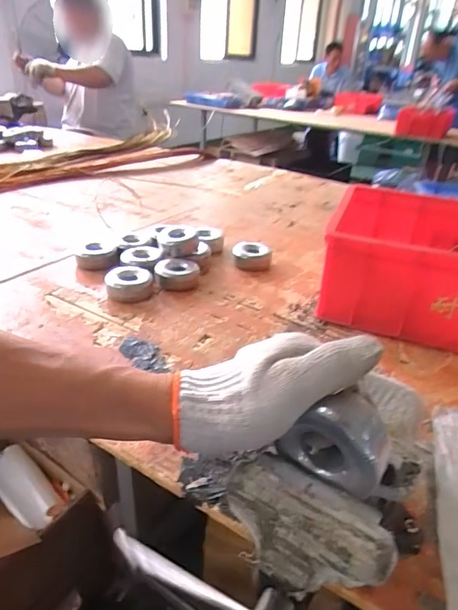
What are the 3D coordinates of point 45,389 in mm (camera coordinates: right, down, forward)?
(-115, 53, 280)

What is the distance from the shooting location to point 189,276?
2.495 feet

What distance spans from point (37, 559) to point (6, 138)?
4.737ft

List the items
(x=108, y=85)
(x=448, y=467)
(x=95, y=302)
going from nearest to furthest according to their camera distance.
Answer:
(x=448, y=467), (x=95, y=302), (x=108, y=85)

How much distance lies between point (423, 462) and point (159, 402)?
1.043 feet

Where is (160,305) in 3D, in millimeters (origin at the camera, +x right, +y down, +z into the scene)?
(-110, 1, 717)

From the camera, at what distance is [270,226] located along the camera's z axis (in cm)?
103.3

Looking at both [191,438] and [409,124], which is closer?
[191,438]

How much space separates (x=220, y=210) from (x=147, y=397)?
884 millimetres

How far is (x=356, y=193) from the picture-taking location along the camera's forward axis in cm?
82.5

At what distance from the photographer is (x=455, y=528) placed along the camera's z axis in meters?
0.40

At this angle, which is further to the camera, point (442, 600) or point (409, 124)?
point (409, 124)

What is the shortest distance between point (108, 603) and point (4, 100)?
6.953 feet

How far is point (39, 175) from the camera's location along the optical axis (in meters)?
1.36

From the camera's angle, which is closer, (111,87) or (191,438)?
(191,438)

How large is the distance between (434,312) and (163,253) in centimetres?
45.3

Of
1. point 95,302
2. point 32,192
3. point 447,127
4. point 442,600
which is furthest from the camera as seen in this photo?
point 447,127

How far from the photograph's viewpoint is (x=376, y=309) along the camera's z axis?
643 millimetres

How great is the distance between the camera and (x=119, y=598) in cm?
101.3

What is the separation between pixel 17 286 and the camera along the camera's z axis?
2.421 ft

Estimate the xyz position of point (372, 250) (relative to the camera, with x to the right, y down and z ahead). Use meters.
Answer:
(0.190, -0.073, 0.590)

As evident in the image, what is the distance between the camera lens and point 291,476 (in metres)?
0.29

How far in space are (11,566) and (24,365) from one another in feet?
2.32
